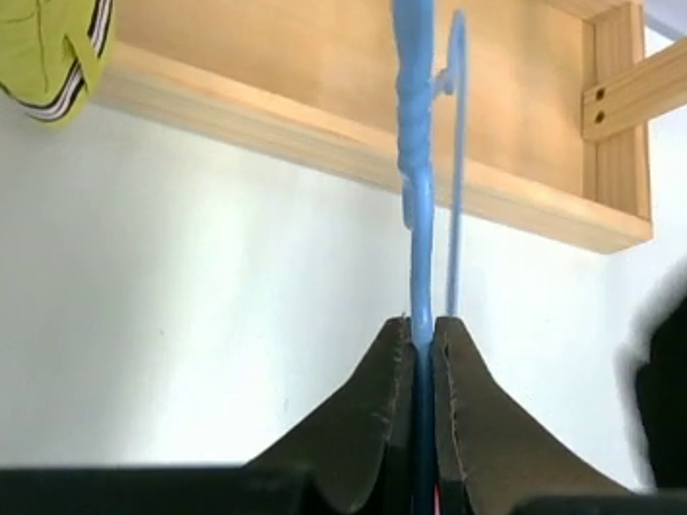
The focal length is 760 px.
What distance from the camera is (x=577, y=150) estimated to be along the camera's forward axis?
0.629 meters

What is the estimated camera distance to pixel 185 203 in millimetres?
473

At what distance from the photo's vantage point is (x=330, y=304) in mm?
499

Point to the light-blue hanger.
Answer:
(414, 6)

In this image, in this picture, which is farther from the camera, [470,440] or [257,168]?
[257,168]

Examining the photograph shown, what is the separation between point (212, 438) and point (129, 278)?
0.103 meters

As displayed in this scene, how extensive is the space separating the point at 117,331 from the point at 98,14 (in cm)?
17.0

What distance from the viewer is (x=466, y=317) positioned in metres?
0.542

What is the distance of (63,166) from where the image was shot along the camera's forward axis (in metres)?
0.446

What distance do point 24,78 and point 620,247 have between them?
1.476ft

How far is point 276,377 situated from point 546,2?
41.6 cm

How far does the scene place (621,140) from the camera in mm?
613

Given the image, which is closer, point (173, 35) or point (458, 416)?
point (458, 416)

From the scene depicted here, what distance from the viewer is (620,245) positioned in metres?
0.596

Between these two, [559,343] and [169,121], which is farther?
[559,343]

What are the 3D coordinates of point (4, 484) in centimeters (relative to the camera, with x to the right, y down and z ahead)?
(-1.5, 1.0, 3.6)

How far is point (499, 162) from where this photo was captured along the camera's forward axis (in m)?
0.587

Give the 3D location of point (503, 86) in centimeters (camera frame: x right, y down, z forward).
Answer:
(13.1, -14.0, 60.9)
